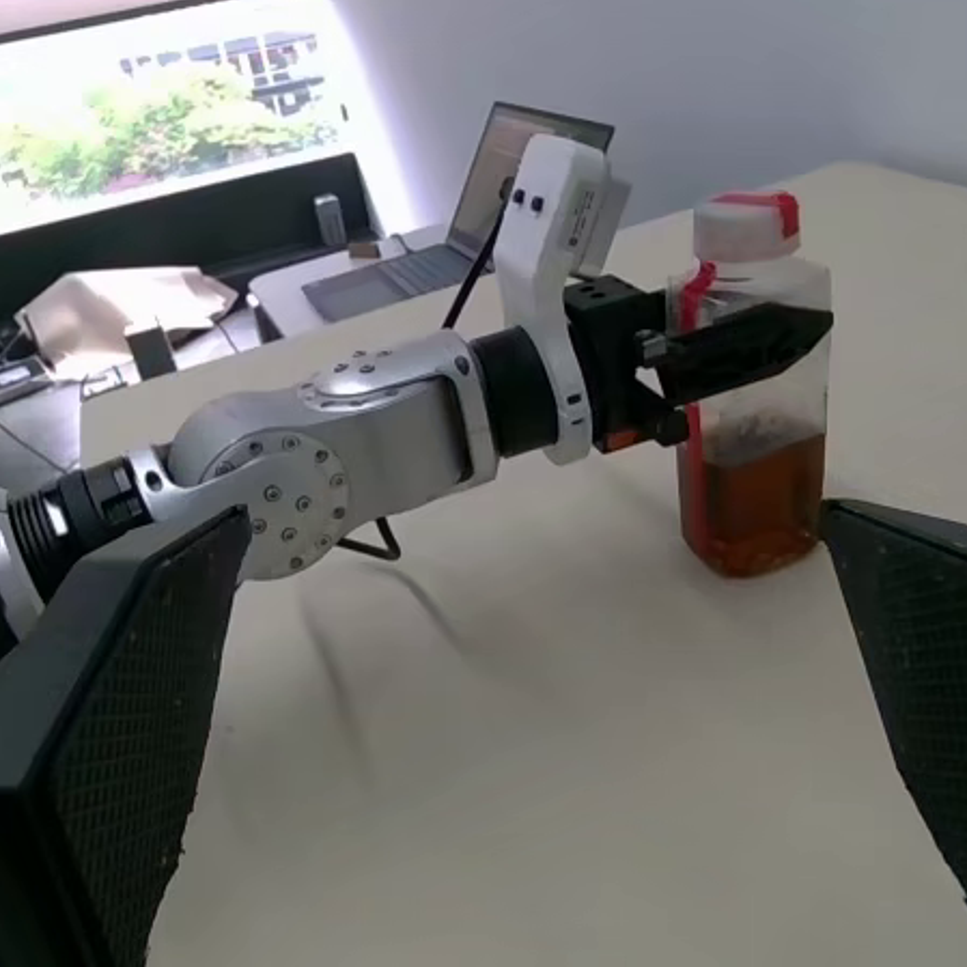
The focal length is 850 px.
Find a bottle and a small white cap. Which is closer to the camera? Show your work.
Bottle: at (750, 466), depth ≈ 35.2 cm
Small white cap: at (741, 225), depth ≈ 31.6 cm
Comparison: 31.6 < 35.2
Answer: small white cap
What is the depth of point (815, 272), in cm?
32.5
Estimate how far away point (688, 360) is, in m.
0.313
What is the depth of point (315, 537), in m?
0.309
